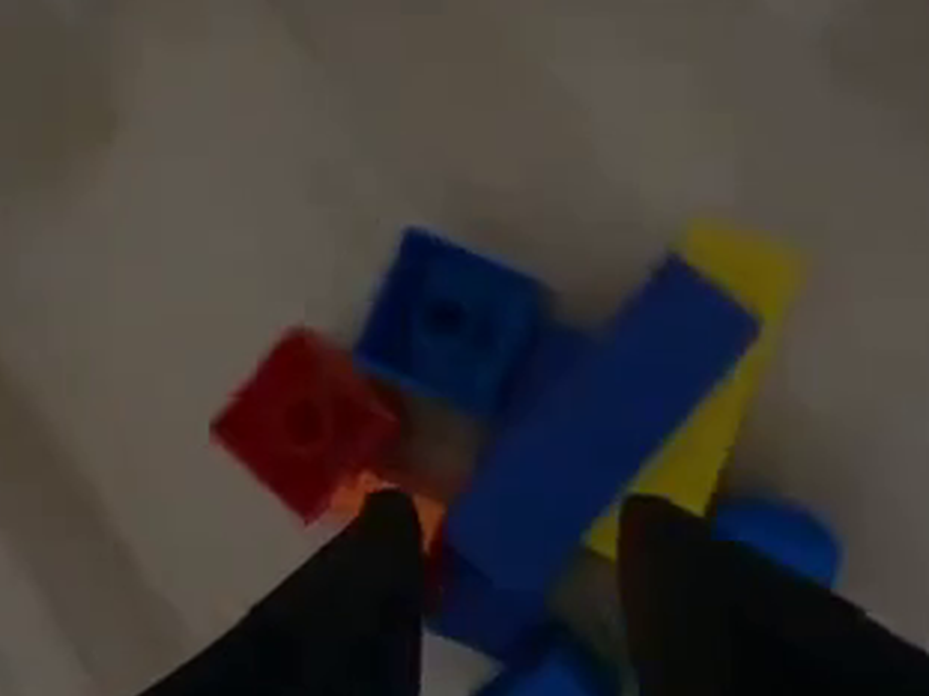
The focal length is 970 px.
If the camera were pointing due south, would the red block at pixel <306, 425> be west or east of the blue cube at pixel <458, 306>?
east
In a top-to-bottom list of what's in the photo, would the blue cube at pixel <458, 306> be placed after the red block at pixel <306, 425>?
no
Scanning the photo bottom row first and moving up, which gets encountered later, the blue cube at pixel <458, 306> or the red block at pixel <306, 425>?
the blue cube
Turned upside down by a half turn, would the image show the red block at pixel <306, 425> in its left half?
no
